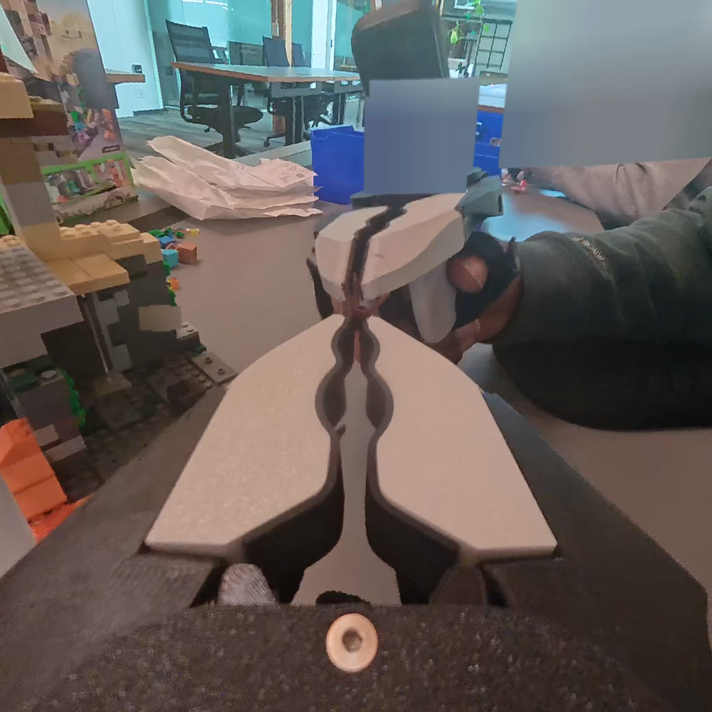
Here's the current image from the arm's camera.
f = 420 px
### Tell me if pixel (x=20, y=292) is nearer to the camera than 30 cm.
Yep

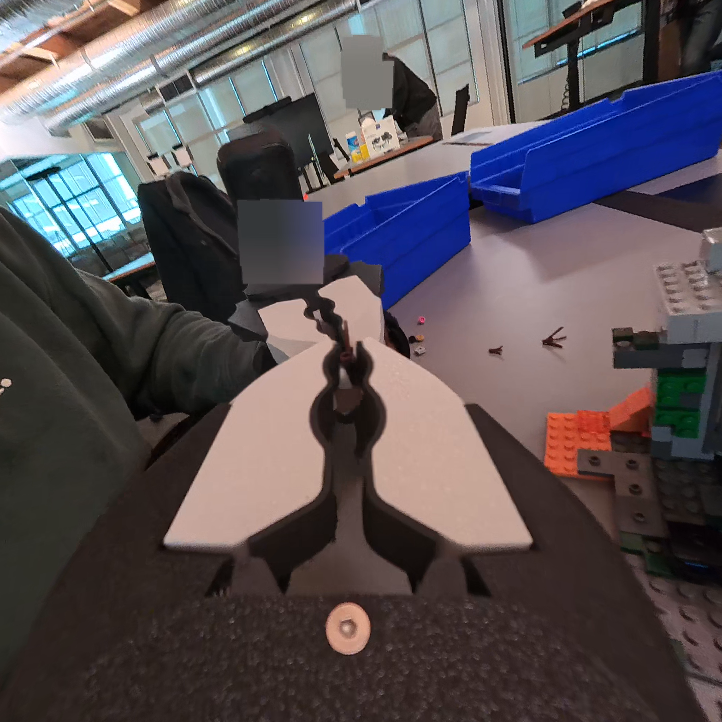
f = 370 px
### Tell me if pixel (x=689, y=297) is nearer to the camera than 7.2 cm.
Nope

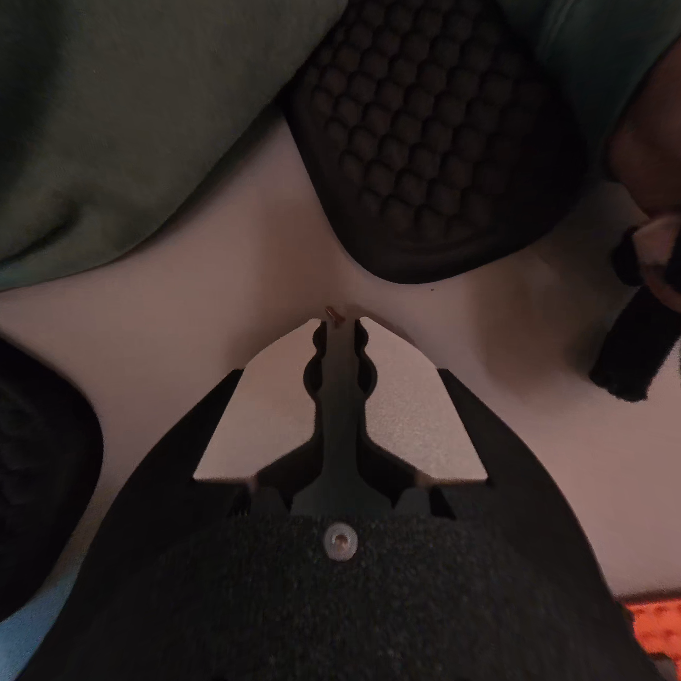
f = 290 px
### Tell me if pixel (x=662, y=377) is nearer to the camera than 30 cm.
Yep

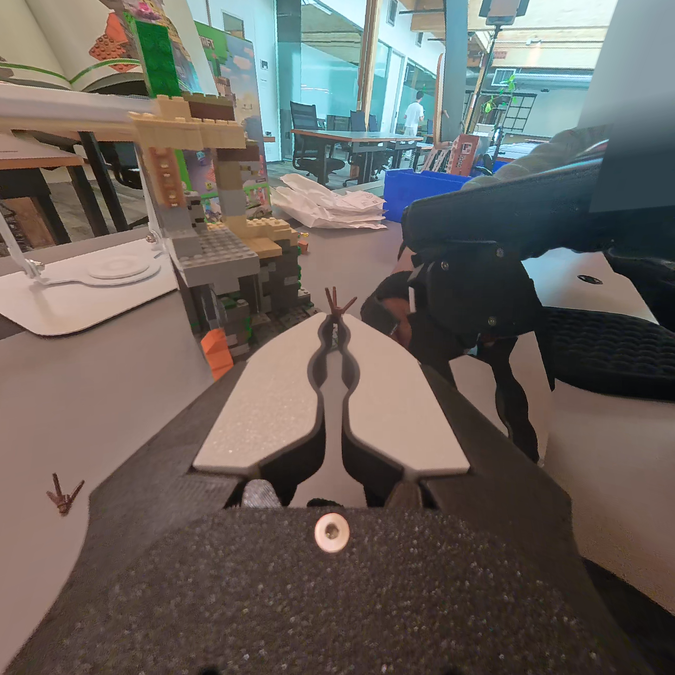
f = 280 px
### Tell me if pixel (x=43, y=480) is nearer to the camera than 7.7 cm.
Nope

